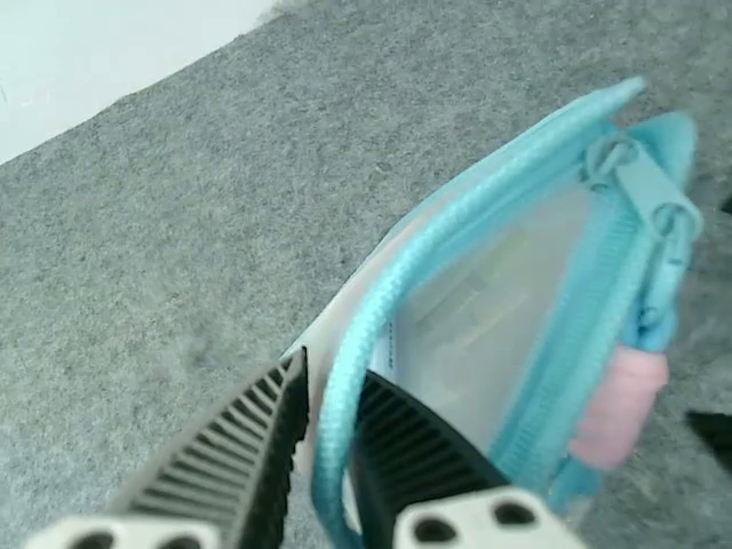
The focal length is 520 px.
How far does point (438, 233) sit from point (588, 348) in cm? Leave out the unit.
6.2
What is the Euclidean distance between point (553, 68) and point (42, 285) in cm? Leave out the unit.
35.2
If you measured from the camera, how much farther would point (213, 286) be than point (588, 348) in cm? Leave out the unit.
17.1
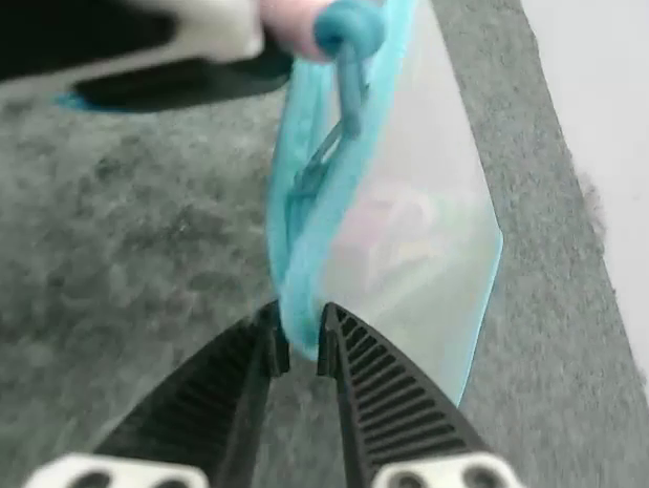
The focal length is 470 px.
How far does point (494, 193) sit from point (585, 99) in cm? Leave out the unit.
15.0
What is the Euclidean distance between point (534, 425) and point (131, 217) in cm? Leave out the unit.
27.6
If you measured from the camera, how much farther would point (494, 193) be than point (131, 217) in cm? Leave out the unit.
13.7
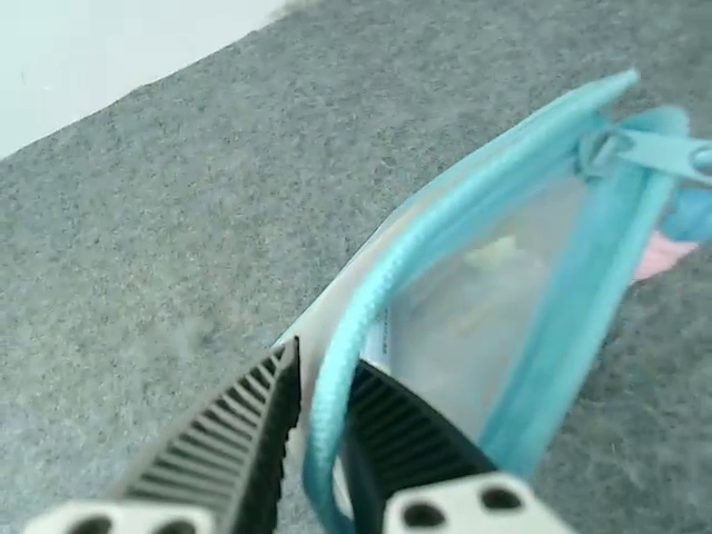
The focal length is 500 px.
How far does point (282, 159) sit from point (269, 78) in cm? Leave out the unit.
6.6
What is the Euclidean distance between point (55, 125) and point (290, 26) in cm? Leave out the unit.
22.0
